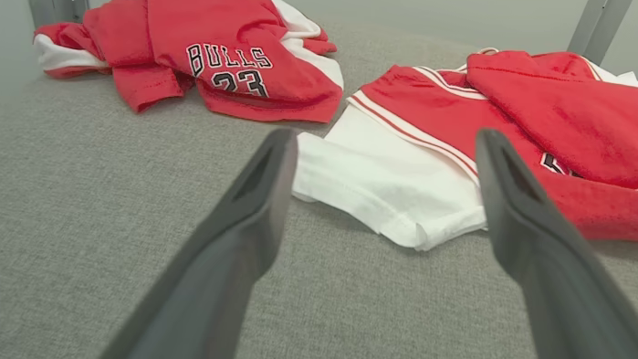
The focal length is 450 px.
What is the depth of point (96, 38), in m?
0.343
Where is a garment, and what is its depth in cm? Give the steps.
Pixel: (211, 37)
Opposite edges: (34, 39), (334, 60)
Span in the image = sqrt((334 - 34)^2 + (60 - 39)^2) = 301 px
Real span: about 24.0 cm
Distance = focal length * real span / span in the image = 450 * 24.0 / 301 = 35.9 cm
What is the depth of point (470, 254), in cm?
25.8
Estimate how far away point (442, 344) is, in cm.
21.8
